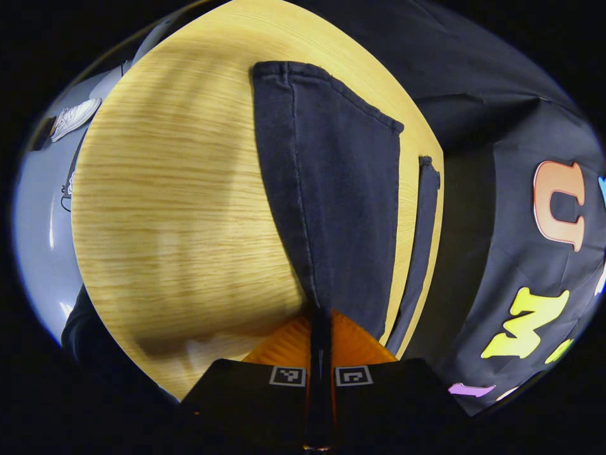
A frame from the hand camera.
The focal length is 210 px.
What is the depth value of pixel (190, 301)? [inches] 3.0 in.
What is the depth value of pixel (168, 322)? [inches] 2.6 in.
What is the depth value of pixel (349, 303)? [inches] 6.1 in.
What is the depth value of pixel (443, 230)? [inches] 20.3 in.
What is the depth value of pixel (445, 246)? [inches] 20.0 in.
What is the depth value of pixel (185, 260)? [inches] 2.9 in.
